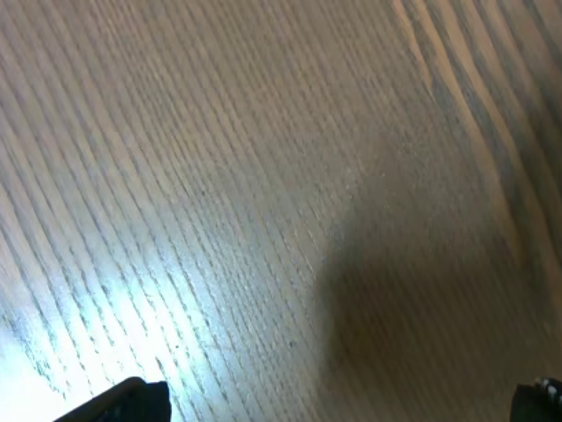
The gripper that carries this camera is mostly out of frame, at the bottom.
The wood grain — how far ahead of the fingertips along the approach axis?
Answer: 9.5 centimetres
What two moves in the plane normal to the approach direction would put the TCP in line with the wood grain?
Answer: right 0.0 centimetres and up 0.6 centimetres
